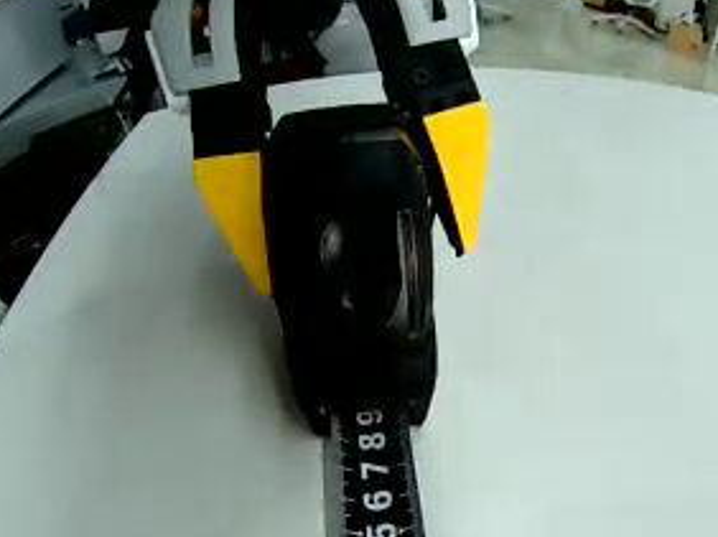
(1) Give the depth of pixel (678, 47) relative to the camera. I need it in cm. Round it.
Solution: 348 cm.
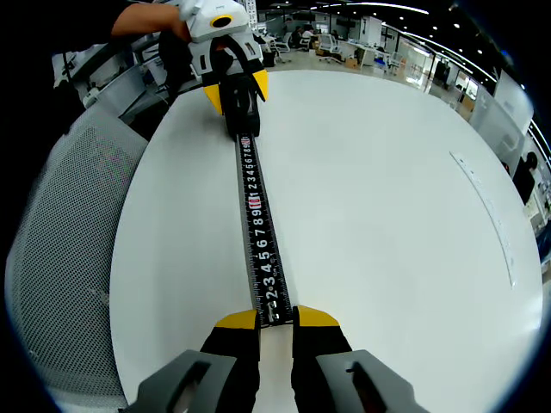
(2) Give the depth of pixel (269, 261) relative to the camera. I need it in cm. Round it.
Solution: 13 cm.
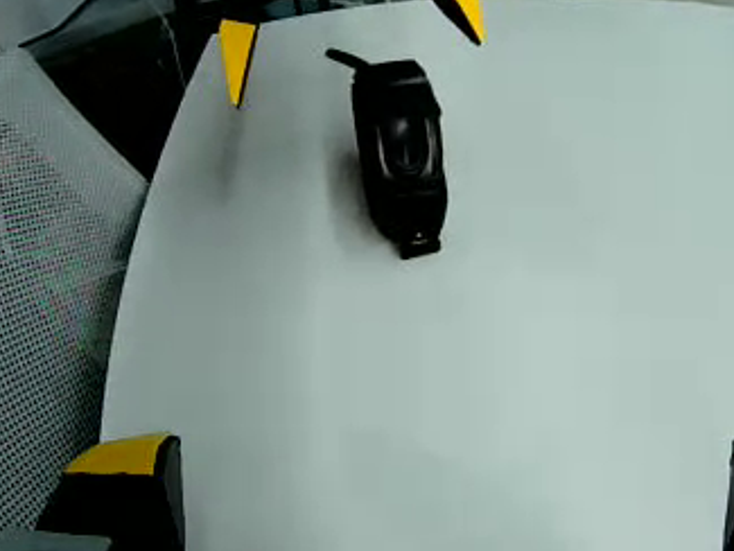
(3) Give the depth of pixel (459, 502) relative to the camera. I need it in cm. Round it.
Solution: 19 cm.
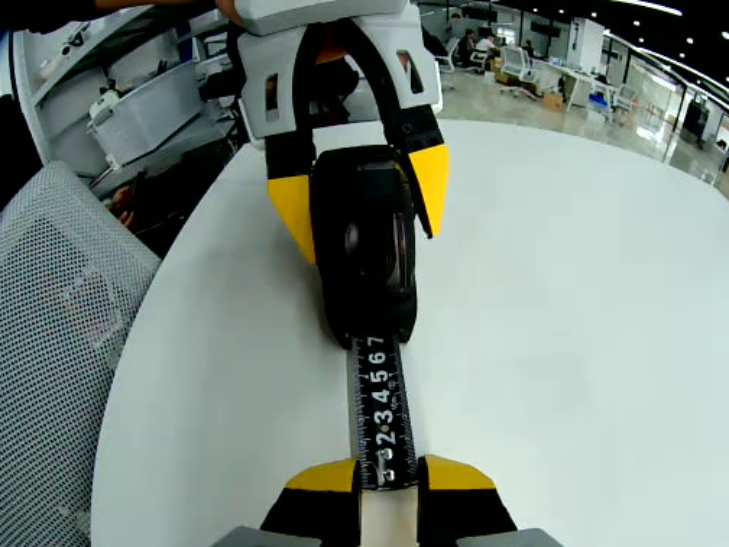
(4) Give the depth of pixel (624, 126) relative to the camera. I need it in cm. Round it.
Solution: 286 cm.
